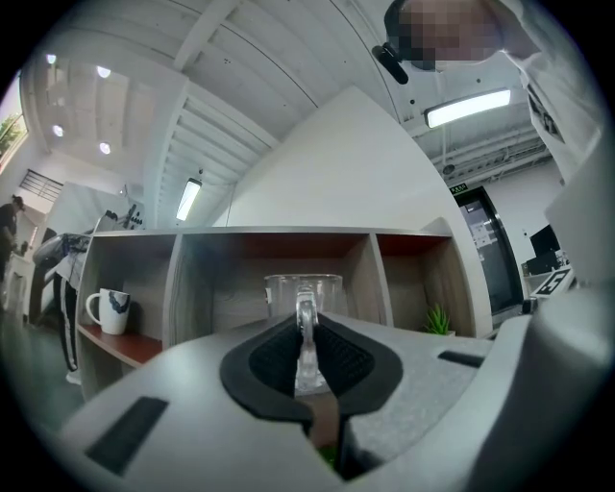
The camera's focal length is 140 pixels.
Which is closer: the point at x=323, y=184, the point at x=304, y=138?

the point at x=323, y=184

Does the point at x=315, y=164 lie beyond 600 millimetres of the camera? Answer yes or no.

yes

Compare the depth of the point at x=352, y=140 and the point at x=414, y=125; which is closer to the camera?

the point at x=352, y=140

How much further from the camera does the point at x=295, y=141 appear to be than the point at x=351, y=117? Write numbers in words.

four hundred five millimetres

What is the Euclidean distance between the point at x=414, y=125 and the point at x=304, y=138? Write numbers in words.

one thousand three hundred forty-four millimetres

